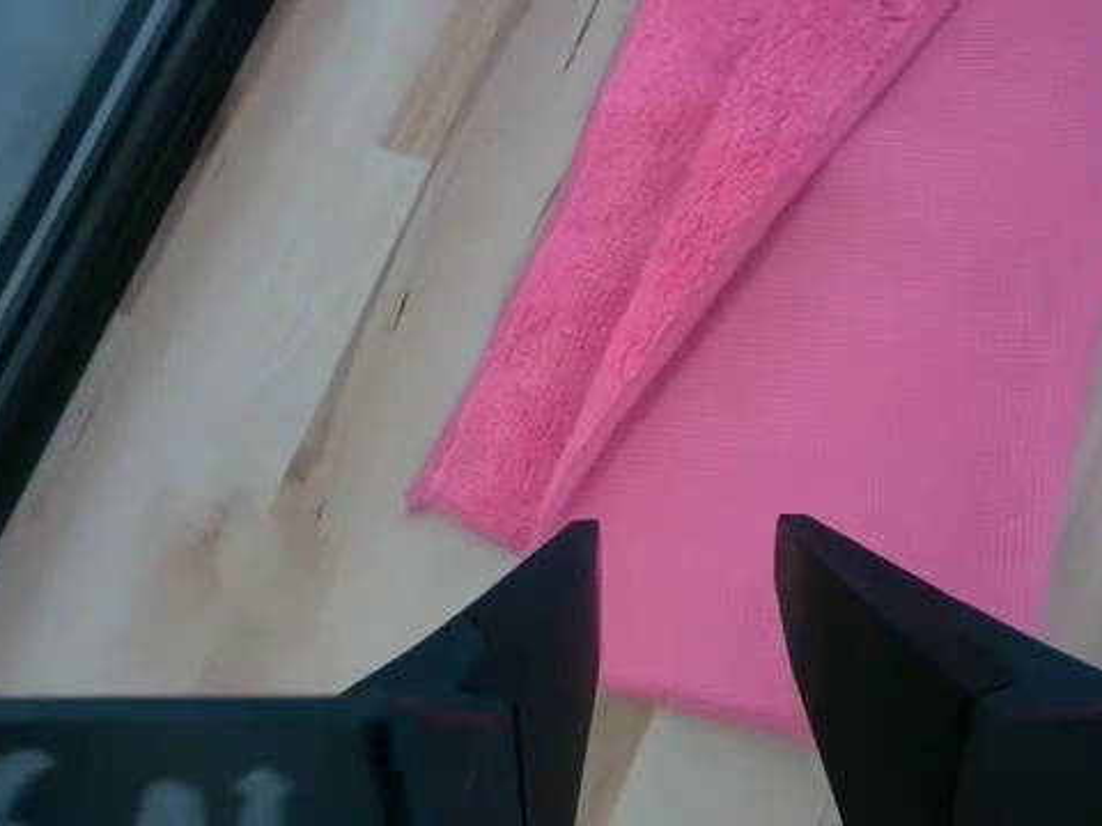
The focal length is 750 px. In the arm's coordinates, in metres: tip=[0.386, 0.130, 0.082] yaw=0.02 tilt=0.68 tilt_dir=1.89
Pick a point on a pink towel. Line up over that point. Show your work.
Pink towel: at (846, 386)
Where the gripper would land: (736, 590)
Error right in the image ~ 0.032 m
Error up in the image ~ 0.051 m
Image right, in the arm's axes = (cos(yaw), sin(yaw)) = (cos(0.02), sin(0.02)) = (1.000, 0.020)
Image up, in the arm's axes = (-sin(yaw), cos(yaw)) = (-0.020, 1.000)
Move = error right * image right + error up * image up = 0.032 * (1.000, 0.020) + 0.051 * (-0.020, 1.000) = (0.031, 0.052) m
New position = tip + move = (0.386, 0.130) + (0.031, 0.052) = (0.417, 0.182) m
Distance to move = sqrt(0.031**2 + 0.052**2) = 0.061 m
Already lined up (within 0.02 m)? 0.061 >= 0.02, so no
